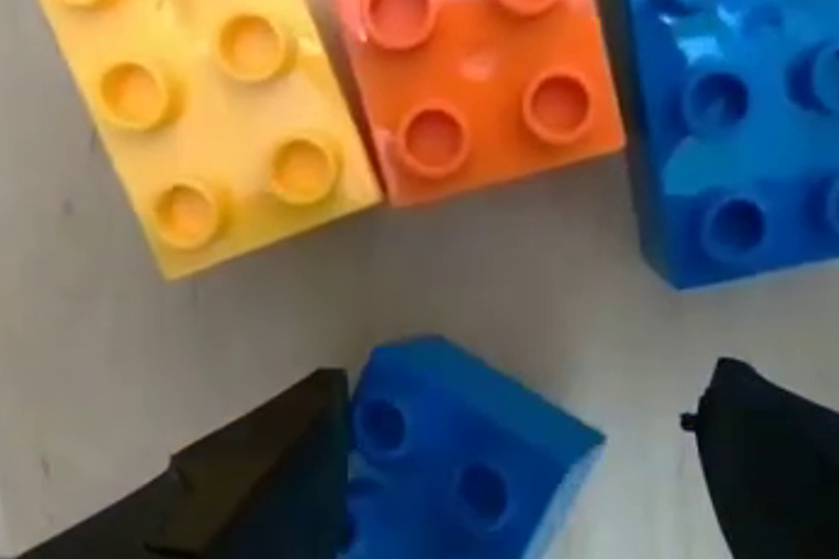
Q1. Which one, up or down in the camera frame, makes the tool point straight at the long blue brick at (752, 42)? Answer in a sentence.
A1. For pointing at the long blue brick at (752, 42), the required shift in the wrist image is up.

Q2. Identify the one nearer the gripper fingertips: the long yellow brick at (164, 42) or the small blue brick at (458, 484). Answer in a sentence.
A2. Weighing the long yellow brick at (164, 42) against the small blue brick at (458, 484), the one closer to the hand is the small blue brick.

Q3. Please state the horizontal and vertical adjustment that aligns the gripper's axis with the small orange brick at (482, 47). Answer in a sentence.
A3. Aligning the claw with the small orange brick at (482, 47) in the gripper frame takes 0.6 centimetres to the left and 4.7 centimetres up.

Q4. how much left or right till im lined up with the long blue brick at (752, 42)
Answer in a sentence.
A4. The side offset from the fingertips to the long blue brick at (752, 42) works out to 2.6 centimetres to the right.

